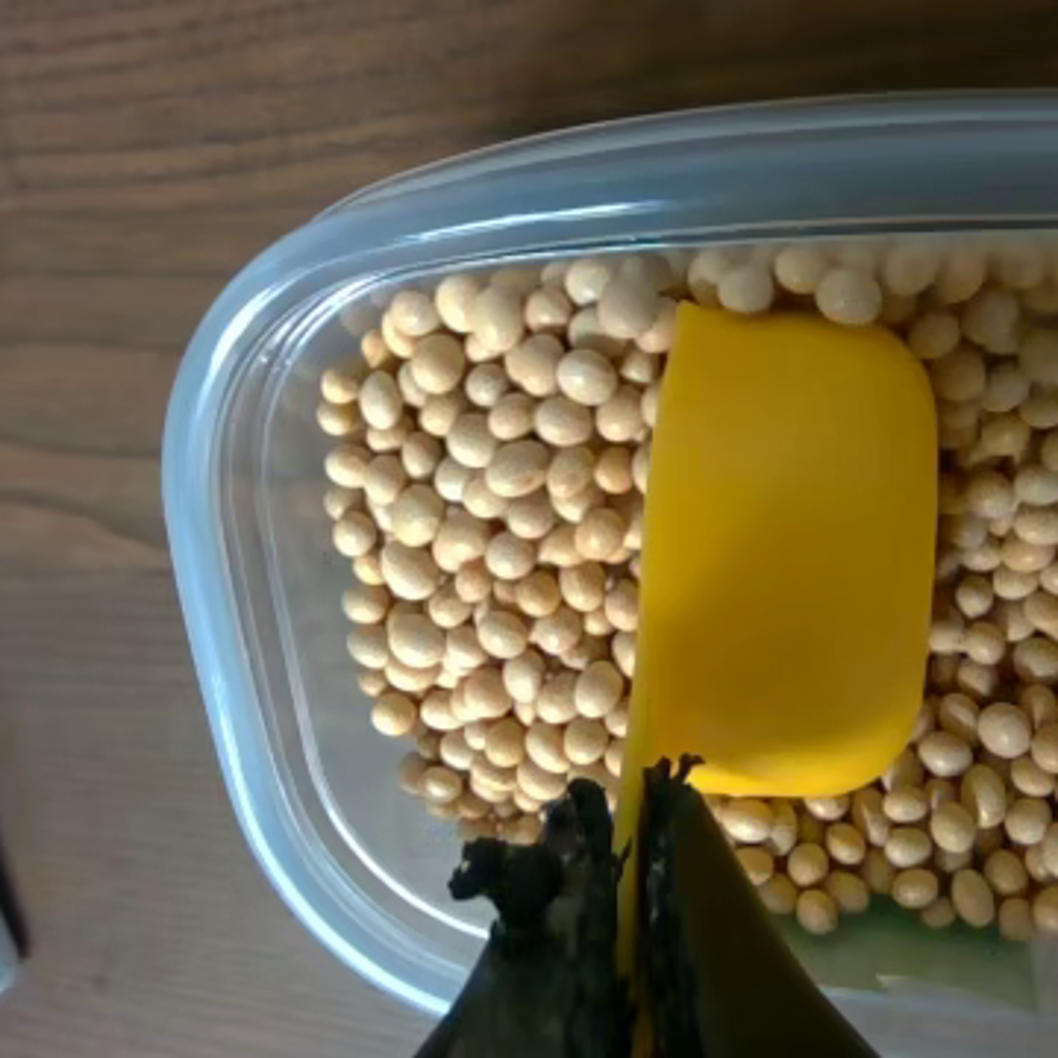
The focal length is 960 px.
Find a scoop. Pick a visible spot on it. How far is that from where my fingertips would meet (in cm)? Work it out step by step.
Where the fingertips would meet: at (594, 874), depth: about 9.5 cm
Scoop: at (792, 498), depth: about 10.5 cm
Ahead = object depth - fingertip depth = 10.5 - 9.5 = 1.0 cm
Right of the fingertips: about 2.2 cm
Down from the fingertips: about -3.8 cm
Distance = sqrt(ahead^2 + right^2 + down^2) = sqrt(1.0^2 + 2.2^2 + (-3.8)^2) = 4.5 cm
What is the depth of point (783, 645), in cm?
10.7
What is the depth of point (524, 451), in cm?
12.6
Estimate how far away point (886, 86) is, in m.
0.150
